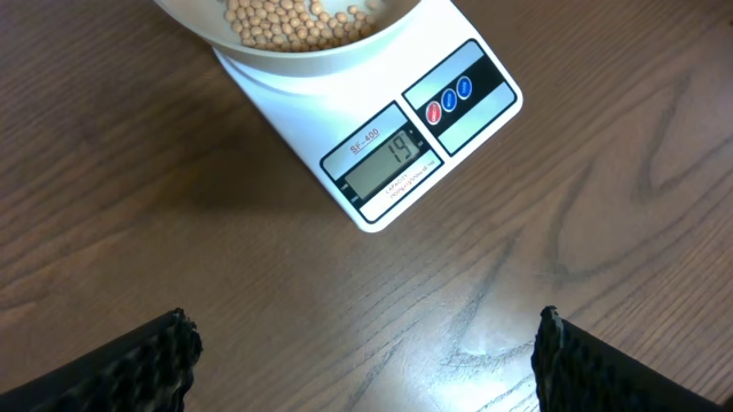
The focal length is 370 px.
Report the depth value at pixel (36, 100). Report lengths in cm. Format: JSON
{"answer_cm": 25.6}
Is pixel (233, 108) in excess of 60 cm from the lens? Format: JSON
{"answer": false}
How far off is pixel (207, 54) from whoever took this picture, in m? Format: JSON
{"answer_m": 0.268}
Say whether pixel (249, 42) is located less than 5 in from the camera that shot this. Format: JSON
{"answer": false}
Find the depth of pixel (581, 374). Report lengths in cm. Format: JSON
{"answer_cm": 8.1}
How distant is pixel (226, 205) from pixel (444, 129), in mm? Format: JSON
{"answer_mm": 161}
